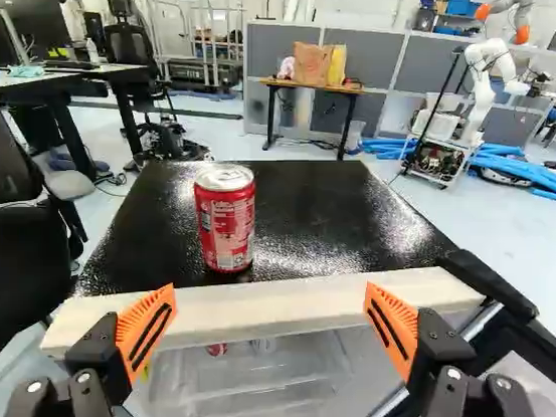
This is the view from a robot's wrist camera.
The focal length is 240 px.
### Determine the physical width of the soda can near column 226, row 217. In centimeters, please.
5.6 cm

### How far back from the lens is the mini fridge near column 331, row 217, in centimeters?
36.8 cm

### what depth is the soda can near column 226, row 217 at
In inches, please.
8.6 in

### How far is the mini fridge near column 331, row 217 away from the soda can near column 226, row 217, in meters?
0.200 m

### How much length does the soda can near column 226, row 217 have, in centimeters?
11.3 cm

